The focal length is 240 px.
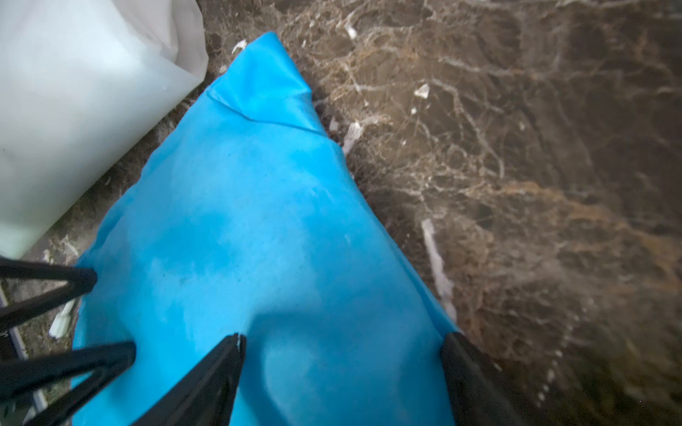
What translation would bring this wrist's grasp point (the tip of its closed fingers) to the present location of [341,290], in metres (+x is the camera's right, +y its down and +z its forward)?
(0.001, -0.022, 0.002)

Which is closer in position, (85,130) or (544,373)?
(544,373)

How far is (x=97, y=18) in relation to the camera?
123 millimetres

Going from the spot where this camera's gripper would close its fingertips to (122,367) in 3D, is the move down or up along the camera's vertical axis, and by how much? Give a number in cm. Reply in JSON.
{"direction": "down", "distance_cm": 2.8}

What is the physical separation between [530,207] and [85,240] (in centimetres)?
32.4

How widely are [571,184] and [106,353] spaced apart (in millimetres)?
225

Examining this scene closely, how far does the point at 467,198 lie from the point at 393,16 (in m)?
0.096

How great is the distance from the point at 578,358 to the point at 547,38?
4.56 inches

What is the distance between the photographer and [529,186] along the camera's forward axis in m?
0.095

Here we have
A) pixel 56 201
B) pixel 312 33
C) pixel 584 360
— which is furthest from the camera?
pixel 56 201

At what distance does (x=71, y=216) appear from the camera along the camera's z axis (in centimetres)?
22.5

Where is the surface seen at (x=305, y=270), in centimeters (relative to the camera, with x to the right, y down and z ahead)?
(-1.4, 2.3, 10.3)

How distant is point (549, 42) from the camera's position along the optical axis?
0.097 m

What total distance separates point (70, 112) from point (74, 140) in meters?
0.021

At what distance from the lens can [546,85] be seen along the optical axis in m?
0.096

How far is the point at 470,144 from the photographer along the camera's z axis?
104 mm

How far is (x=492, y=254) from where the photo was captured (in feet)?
0.319

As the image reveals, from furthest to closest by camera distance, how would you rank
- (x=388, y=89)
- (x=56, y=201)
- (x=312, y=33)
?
(x=56, y=201), (x=312, y=33), (x=388, y=89)

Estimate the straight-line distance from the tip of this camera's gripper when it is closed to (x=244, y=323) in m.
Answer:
0.045

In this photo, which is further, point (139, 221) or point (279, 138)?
point (139, 221)

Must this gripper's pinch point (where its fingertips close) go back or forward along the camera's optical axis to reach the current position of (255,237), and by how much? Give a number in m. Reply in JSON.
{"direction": "forward", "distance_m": 0.020}

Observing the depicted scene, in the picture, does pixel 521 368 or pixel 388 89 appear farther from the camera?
pixel 388 89

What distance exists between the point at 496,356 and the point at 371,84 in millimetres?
127

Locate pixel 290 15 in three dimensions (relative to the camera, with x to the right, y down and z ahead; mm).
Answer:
(-30, -116, 150)

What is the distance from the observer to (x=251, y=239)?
4.57 inches

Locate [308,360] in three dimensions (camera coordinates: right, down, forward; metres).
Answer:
(-0.012, 0.055, 0.095)

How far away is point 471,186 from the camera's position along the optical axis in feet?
0.336
